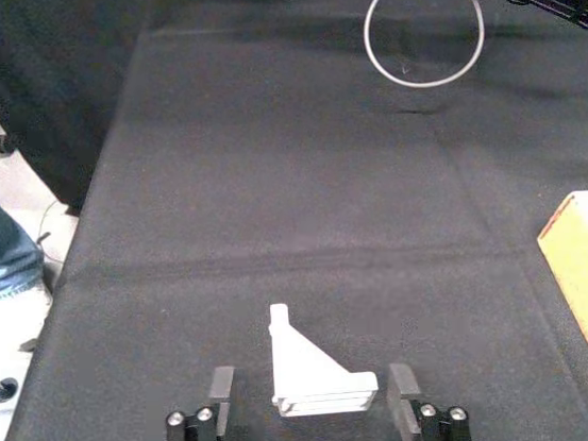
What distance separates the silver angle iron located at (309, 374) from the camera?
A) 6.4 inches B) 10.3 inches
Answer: A
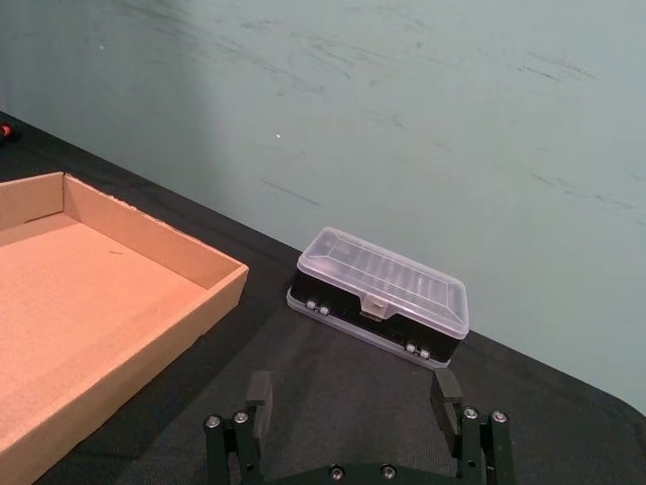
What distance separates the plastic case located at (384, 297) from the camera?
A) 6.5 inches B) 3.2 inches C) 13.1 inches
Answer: C
